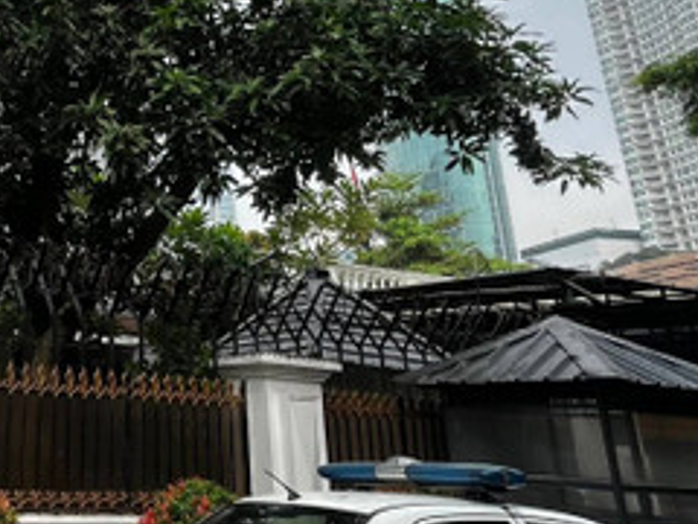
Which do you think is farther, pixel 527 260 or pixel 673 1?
pixel 527 260

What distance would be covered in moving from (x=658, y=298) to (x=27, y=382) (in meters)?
11.2

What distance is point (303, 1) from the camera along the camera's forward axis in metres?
9.98

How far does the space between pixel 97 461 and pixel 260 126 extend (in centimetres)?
441

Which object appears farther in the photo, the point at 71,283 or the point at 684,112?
the point at 684,112

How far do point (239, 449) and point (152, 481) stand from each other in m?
0.96

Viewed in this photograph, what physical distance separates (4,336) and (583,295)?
29.1 feet

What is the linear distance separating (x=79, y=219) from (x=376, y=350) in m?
4.64

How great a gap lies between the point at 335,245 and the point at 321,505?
15.6m

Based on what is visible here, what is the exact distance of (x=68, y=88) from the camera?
33.7 feet

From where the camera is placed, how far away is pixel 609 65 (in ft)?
153

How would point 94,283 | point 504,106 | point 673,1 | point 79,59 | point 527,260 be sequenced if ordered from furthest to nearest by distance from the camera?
point 527,260 > point 673,1 > point 504,106 > point 79,59 > point 94,283

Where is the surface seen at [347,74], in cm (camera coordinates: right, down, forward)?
(-5, -215, 1019)

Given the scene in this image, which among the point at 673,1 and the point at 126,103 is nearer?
the point at 126,103

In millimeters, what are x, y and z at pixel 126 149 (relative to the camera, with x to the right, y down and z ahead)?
(-2456, -1220, 9480)

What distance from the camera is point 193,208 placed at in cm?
1470

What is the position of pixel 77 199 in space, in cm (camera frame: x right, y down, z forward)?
(-370, -82, 1161)

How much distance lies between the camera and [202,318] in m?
10.9

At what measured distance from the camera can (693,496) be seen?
904 cm

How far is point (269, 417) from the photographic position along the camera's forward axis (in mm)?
8594

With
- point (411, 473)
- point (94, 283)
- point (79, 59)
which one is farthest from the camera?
point (79, 59)

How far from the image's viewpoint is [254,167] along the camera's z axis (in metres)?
11.3

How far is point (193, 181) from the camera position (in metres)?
11.0
